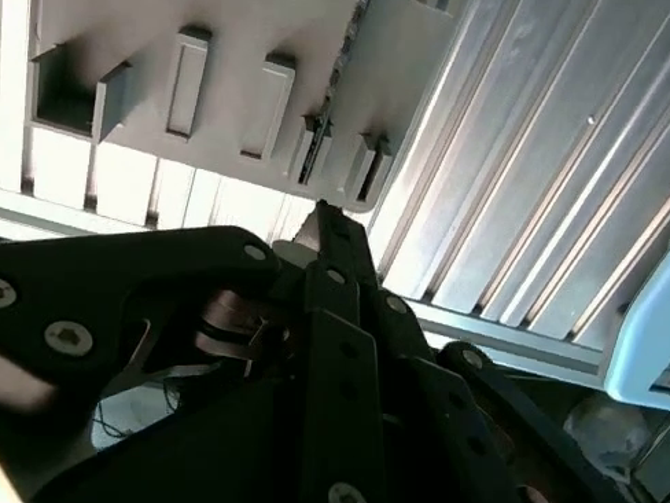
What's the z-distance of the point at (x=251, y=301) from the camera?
Roughly 11.0 cm from the viewpoint.
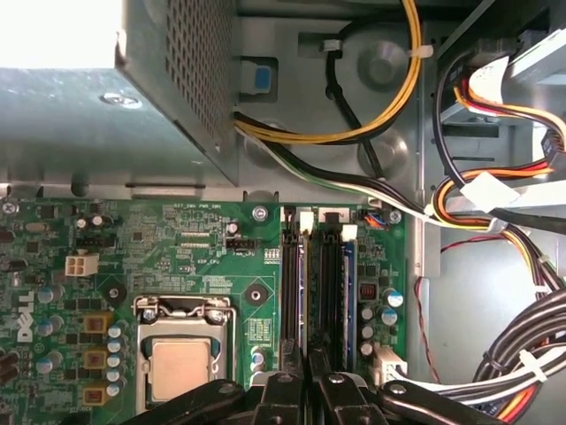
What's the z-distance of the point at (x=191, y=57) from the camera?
Roughly 8.7 cm from the viewpoint.
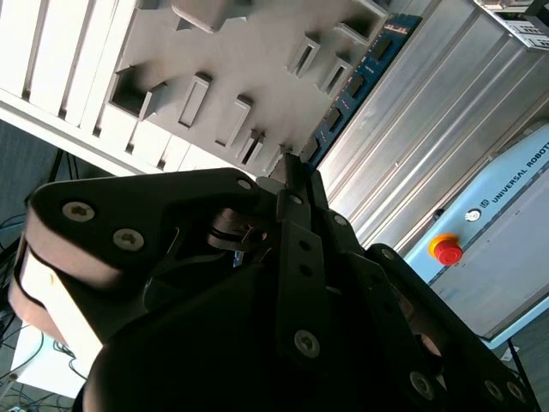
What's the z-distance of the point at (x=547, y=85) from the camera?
Roughly 34.4 cm from the viewpoint.
